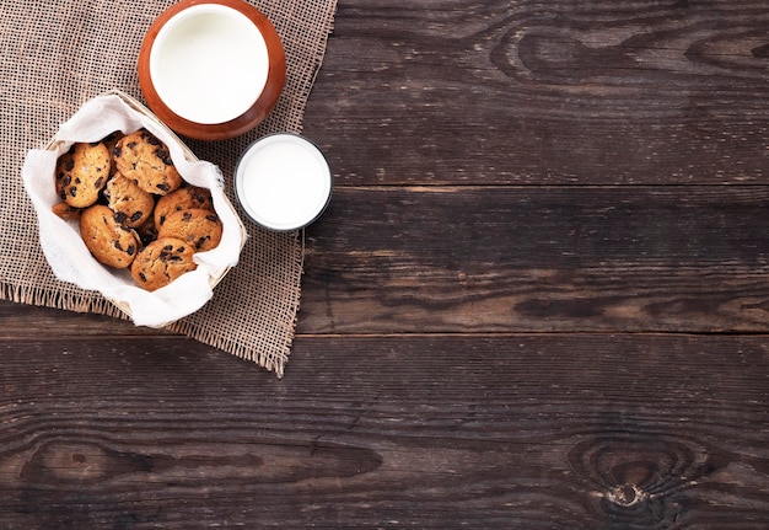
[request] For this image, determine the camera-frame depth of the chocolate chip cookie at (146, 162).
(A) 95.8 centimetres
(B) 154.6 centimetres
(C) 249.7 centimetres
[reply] (A) 95.8 centimetres
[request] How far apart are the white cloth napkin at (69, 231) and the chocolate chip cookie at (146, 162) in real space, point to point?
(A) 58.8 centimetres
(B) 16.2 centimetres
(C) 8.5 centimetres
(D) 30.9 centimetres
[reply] (C) 8.5 centimetres
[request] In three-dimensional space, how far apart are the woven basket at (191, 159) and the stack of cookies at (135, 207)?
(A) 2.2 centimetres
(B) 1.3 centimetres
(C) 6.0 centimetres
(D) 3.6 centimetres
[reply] (C) 6.0 centimetres
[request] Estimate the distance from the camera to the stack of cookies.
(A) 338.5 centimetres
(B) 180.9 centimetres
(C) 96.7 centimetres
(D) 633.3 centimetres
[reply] (C) 96.7 centimetres
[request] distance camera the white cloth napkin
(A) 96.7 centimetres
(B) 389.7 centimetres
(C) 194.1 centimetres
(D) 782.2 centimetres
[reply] (A) 96.7 centimetres
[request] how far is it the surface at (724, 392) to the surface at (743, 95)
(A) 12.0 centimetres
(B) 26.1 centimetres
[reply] (B) 26.1 centimetres
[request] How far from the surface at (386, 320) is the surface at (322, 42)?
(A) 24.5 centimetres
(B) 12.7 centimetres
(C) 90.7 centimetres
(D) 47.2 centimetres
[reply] (A) 24.5 centimetres
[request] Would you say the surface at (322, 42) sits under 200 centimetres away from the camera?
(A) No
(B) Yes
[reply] (B) Yes
